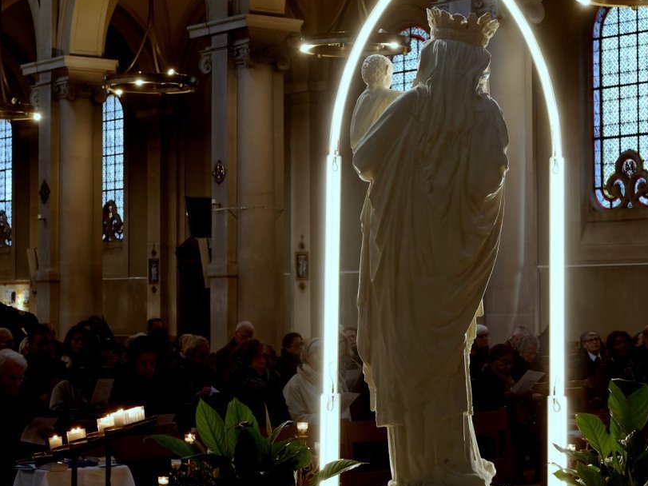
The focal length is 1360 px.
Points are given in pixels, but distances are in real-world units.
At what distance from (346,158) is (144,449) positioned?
15.5 m

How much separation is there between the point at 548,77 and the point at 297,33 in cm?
1147

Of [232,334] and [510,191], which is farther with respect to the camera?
[232,334]

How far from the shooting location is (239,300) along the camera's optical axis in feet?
60.1

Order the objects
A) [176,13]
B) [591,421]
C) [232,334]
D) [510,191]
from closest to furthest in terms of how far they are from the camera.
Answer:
[591,421], [510,191], [232,334], [176,13]

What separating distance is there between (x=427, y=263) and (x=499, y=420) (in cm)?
416

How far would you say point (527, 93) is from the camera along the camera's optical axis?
14.4 m

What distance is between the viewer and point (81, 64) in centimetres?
2163

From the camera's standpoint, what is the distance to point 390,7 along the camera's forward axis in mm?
23455

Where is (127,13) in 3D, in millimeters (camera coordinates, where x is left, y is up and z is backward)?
(3937, 4589, -27437)

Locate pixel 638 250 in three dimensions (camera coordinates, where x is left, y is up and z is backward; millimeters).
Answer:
(-4597, -111, -19697)

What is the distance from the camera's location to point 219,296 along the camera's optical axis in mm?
18441

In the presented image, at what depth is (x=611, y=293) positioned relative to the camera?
2007cm

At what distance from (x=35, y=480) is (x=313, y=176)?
16.6 metres

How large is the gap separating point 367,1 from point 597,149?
538 cm

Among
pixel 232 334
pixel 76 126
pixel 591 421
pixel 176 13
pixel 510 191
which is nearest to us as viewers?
pixel 591 421

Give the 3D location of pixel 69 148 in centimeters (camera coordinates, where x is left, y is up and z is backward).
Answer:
(406, 151, -2183)

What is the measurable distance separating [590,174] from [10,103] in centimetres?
873

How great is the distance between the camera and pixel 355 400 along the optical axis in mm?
10377

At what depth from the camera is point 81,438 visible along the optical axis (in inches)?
238

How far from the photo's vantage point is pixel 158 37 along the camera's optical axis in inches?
1043

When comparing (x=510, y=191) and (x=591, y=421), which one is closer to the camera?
(x=591, y=421)
